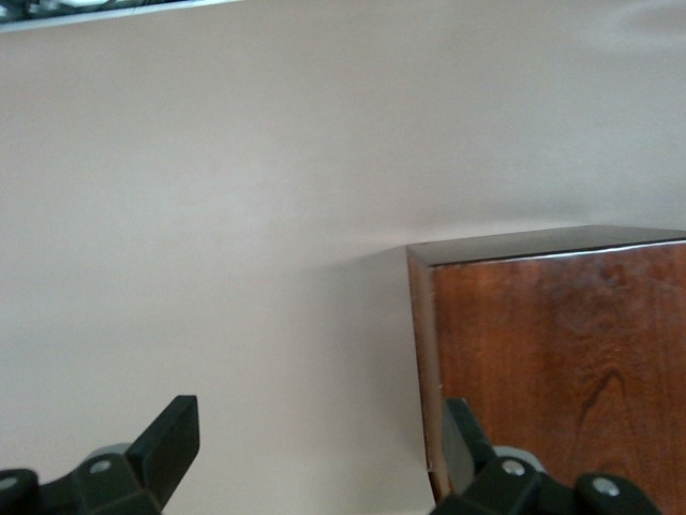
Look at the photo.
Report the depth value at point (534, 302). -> 377 millimeters
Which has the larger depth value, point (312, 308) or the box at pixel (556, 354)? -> point (312, 308)
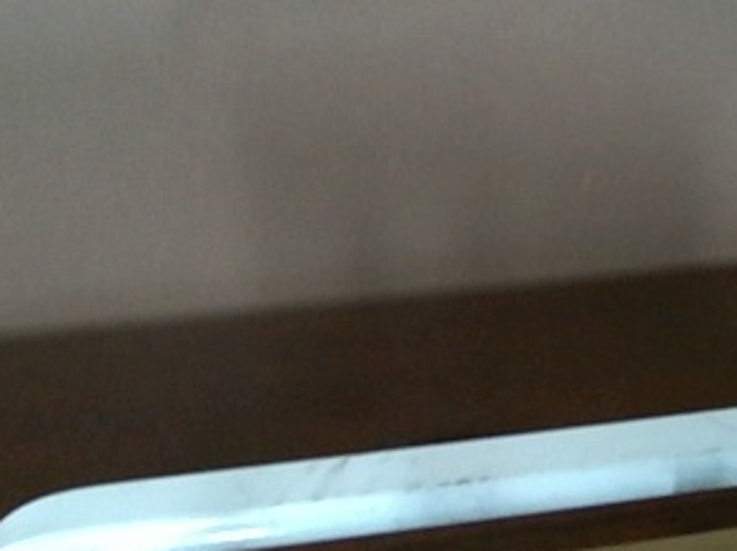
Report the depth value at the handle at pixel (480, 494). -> 154 millimeters
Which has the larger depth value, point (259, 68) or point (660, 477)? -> point (259, 68)
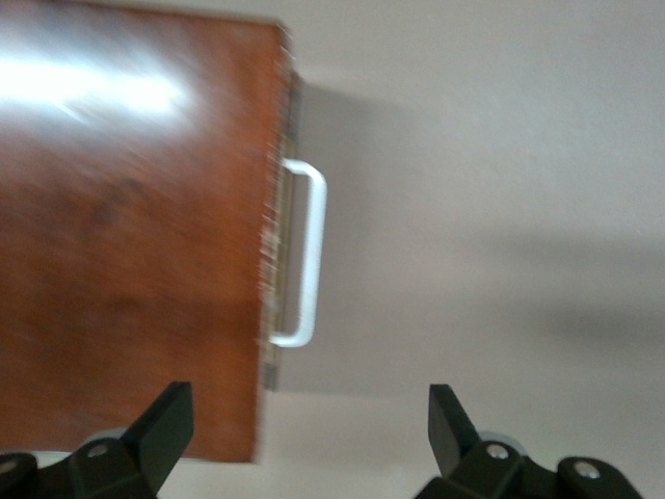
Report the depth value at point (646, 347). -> 580 millimeters
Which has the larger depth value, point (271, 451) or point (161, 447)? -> point (271, 451)
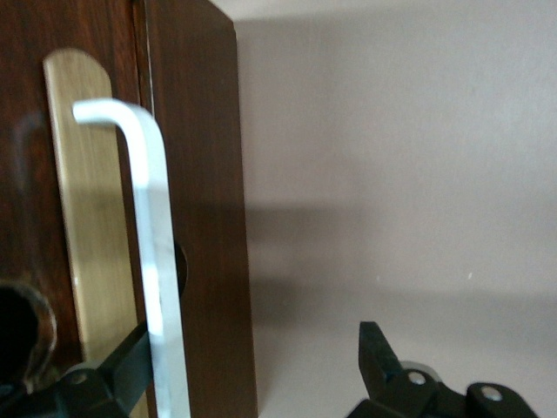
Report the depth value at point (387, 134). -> 246 millimeters
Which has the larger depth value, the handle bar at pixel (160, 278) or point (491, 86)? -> point (491, 86)
